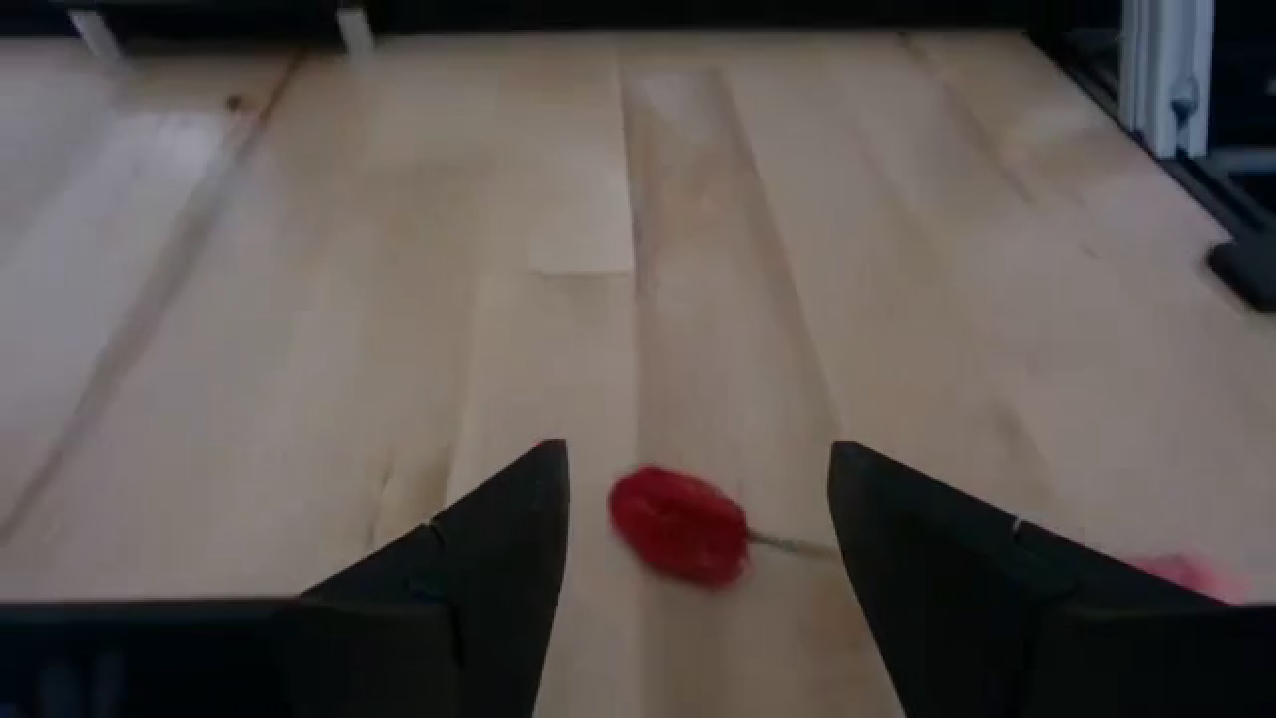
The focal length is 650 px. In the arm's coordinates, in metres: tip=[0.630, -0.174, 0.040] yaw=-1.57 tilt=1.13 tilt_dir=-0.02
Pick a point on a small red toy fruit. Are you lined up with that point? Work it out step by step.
Small red toy fruit: at (678, 527)
Going straight down, the gripper lands at: (685, 570)
Error right in the image ≈ -0.001 m
Error up in the image ≈ 0.008 m
Image right, in the arm's axes = (cos(yaw), sin(yaw)) = (cos(-1.57), sin(-1.57)) = (0.001, -1.000)
Image up, in the arm's axes = (-sin(yaw), cos(yaw)) = (1.000, 0.001)
Move = error right * image right + error up * image up = -0.001 * (0.001, -1.000) + 0.008 * (1.000, 0.001) = (0.008, 0.001) m
Target = tip + move = (0.630, -0.174) + (0.008, 0.001) = (0.638, -0.173) m
Distance to move = sqrt(0.008^2 + 0.001^2) = 0.008 m
Lined up (within 0.02 m)? 0.008 < 0.02, so yes
